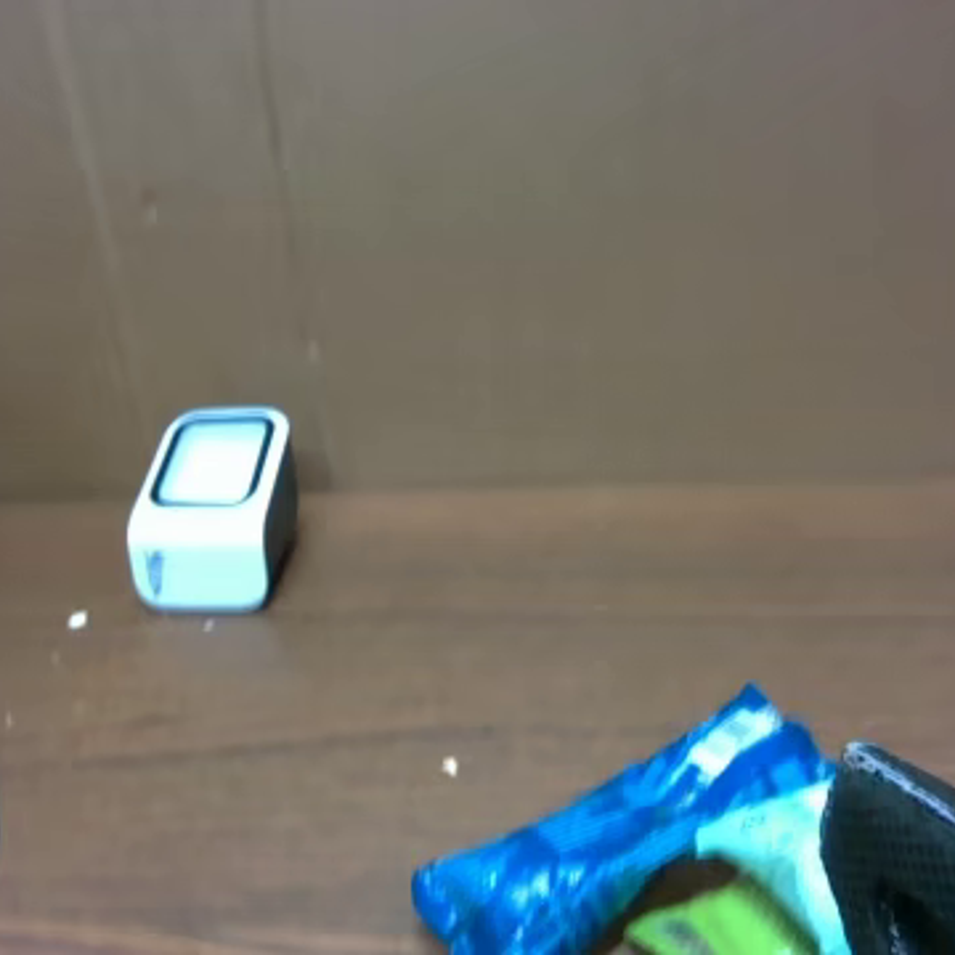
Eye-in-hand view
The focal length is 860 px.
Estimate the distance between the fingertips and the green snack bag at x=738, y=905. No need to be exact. Looks like 28 cm.
